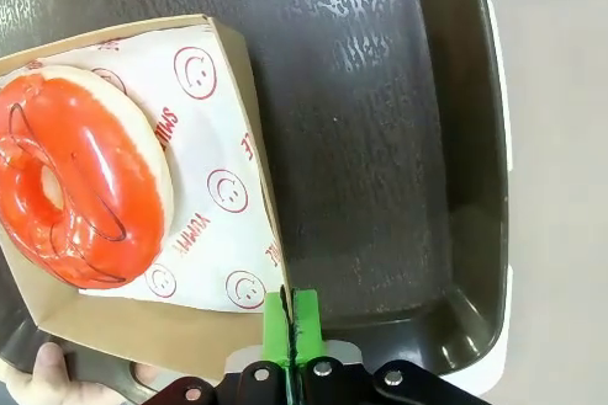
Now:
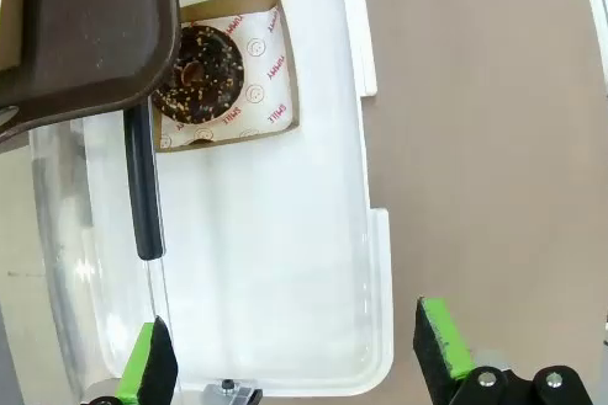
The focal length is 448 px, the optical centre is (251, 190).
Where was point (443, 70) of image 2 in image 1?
[562, 132]
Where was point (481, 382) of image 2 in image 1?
on the gripper
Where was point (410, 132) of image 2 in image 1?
[528, 193]
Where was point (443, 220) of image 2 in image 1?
[548, 262]
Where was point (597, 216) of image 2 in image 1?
out of view
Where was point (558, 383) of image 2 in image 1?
on the gripper
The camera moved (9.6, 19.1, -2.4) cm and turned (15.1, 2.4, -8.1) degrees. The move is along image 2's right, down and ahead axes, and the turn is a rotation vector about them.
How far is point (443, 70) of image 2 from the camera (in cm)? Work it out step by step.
Match in image 1: (562, 132)
Lens distortion: too large to triangulate
Depth ≈ 38.0 cm
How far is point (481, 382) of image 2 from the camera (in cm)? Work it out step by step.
Match in image 1: it moves with the camera, so can't triangulate
Depth ≈ 9.1 cm
